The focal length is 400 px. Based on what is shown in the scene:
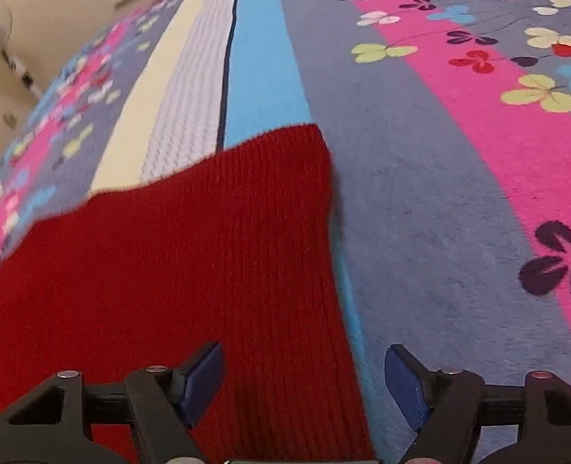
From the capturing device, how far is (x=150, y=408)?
7.4 centimetres

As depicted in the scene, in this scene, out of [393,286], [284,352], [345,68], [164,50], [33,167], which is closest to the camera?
[284,352]

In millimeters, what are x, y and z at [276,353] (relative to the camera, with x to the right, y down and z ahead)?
(-5, 63, 206)

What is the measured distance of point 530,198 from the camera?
9.76 inches

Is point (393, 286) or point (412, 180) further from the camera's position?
point (412, 180)

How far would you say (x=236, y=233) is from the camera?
0.269 m

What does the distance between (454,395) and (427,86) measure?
0.363 metres

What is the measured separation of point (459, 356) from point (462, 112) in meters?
0.227

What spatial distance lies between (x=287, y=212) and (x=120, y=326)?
0.139 metres

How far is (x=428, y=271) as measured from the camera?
0.242 metres

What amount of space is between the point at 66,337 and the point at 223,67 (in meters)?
0.459

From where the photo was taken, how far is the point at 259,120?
0.432m

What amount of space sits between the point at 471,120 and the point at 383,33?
9.41 inches

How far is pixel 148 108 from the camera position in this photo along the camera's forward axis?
1.926 ft

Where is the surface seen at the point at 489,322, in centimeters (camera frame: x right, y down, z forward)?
(11.6, 5.0, 20.7)

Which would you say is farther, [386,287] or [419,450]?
[386,287]

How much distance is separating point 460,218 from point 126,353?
23.8cm

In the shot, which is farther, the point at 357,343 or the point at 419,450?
the point at 357,343

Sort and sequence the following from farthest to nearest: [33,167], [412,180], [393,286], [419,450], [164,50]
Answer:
[164,50]
[33,167]
[412,180]
[393,286]
[419,450]

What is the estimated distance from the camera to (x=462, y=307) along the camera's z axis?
8.64 inches

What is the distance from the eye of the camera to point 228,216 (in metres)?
0.284

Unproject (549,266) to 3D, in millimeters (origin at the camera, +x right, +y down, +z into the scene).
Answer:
(162, 20, 212)

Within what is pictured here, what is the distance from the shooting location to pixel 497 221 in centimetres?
24.6
